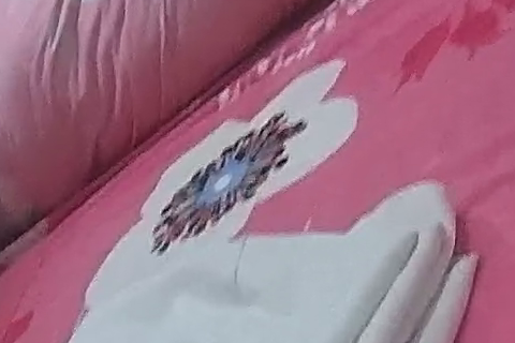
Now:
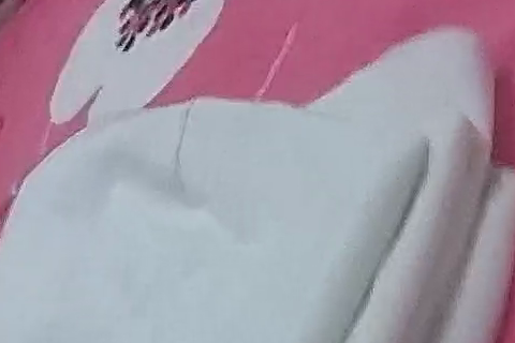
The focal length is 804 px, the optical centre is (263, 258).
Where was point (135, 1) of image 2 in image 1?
[169, 220]
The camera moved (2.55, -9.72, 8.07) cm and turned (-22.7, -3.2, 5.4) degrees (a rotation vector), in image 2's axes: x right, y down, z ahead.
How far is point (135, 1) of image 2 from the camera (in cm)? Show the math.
Same point in image 1: (169, 220)
Lens distortion: too large to triangulate
Depth by eye ≈ 47.3 cm
